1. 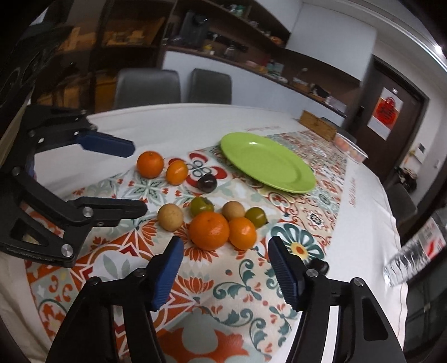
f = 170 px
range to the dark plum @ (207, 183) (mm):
227
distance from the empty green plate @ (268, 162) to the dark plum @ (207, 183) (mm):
186
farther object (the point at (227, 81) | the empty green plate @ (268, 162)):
point at (227, 81)
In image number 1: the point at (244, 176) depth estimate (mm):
304
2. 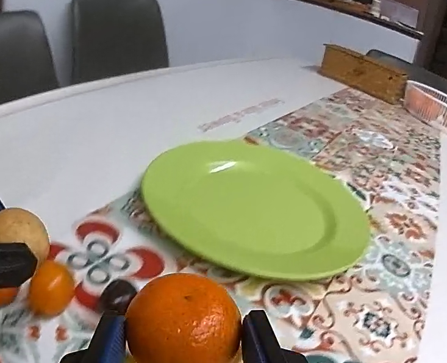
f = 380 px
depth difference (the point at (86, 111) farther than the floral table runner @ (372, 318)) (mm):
243
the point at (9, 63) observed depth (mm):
783
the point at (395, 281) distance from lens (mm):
312
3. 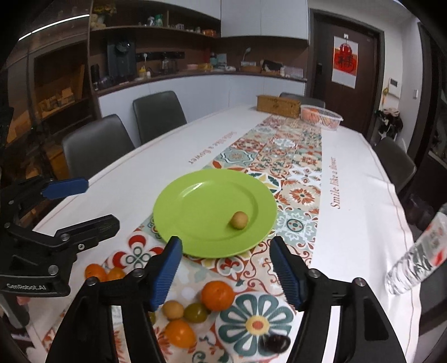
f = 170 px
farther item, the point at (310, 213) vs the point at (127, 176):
point at (127, 176)
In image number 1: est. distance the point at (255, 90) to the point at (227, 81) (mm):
526
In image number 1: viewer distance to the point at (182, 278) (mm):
142
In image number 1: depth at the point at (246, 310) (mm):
134
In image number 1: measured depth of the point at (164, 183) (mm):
229
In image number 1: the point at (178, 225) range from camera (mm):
169
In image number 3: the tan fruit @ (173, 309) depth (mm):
159
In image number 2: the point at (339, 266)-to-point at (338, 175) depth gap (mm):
196
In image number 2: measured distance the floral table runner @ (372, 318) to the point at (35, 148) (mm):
384
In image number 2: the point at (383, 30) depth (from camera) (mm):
1765
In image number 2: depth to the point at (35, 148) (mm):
391
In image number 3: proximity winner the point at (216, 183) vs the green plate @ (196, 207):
green plate @ (196, 207)
